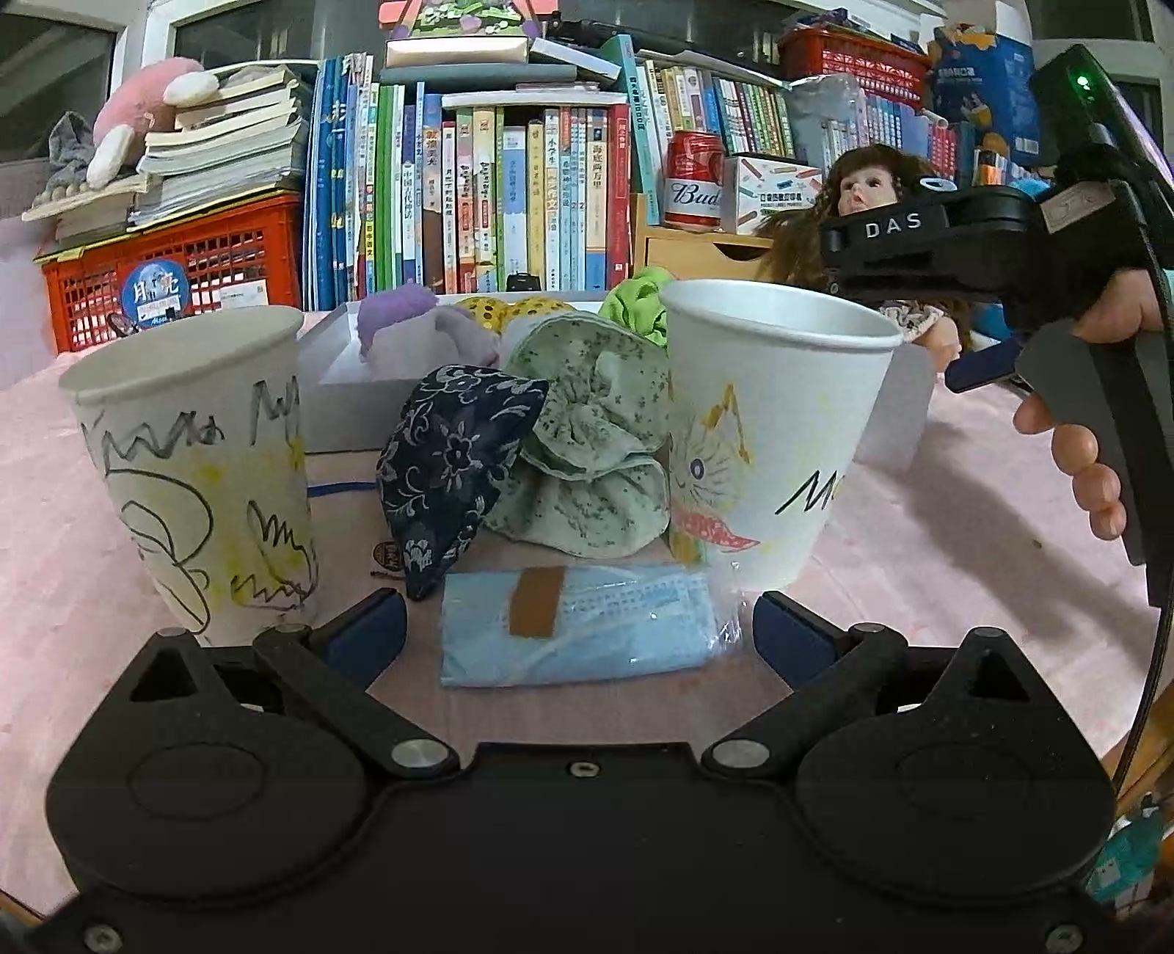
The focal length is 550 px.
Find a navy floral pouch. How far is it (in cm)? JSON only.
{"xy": [446, 461], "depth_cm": 16.4}
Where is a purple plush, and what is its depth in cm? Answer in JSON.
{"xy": [381, 310], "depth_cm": 30.7}
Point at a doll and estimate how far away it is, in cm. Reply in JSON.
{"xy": [870, 177], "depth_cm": 43.7}
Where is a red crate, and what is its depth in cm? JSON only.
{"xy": [890, 71], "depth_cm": 53.2}
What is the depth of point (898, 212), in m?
0.154
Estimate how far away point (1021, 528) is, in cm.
20.8
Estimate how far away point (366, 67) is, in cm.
43.2
